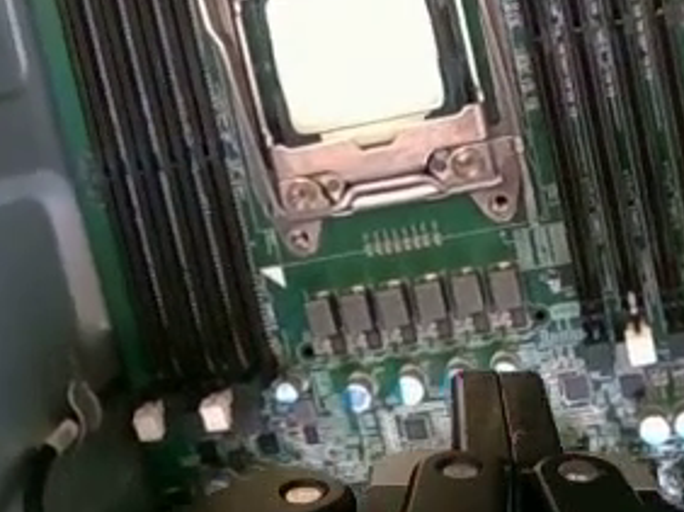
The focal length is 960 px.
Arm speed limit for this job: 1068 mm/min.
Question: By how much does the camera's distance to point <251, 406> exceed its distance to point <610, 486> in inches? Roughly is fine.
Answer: 6

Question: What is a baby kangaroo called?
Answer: A joey.

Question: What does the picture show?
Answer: A close view of a green computer motherboard with a processor in its metal frame, long dark memory slots on both sides, and a black gripper at the bottom edge.

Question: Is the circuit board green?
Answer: Yes, it's green.

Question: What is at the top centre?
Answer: A processor in a metal socket frame.

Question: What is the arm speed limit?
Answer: The arm speed limit is 1068 mm/min.

